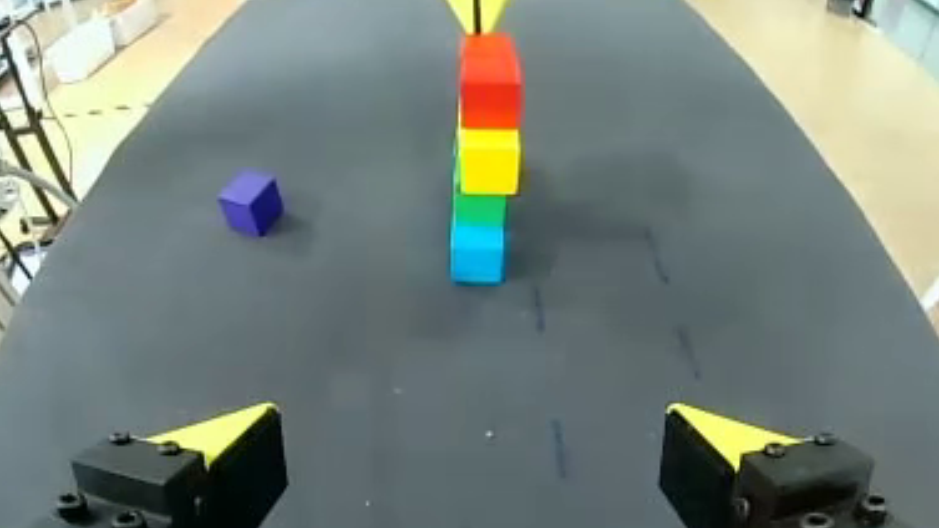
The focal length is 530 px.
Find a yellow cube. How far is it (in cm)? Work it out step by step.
Pixel: (489, 153)
Opposite edges: (489, 130), (489, 195)
Size in pixels = 195 − 130 = 65 px
True size ≈ 3.4 cm
Distance from the camera = focal length × true size ÷ size in pixels = 530 × 3.4 ÷ 65 = 27.7 cm
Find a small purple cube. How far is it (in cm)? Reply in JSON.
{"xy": [252, 198], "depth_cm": 31.9}
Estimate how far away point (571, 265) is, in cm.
32.7
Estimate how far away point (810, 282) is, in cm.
31.8
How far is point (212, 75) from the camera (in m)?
0.515
